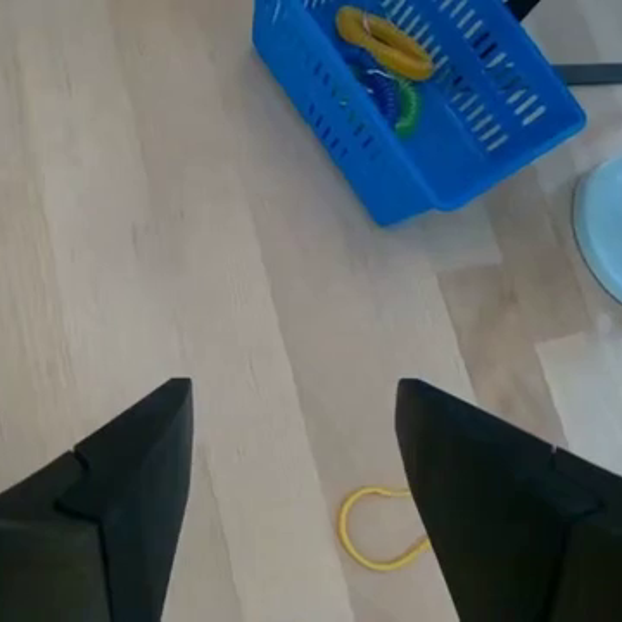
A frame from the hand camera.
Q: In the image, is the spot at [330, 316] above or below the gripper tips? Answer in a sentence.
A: The spot at [330, 316] appears above the gripper tips in the image.
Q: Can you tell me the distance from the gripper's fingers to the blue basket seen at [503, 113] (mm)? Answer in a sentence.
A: The straight-line distance between the gripper tips and the blue basket seen at [503, 113] is 266 millimeters.
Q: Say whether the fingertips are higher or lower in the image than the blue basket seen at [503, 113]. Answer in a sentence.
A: The fingertips are lower in the image.
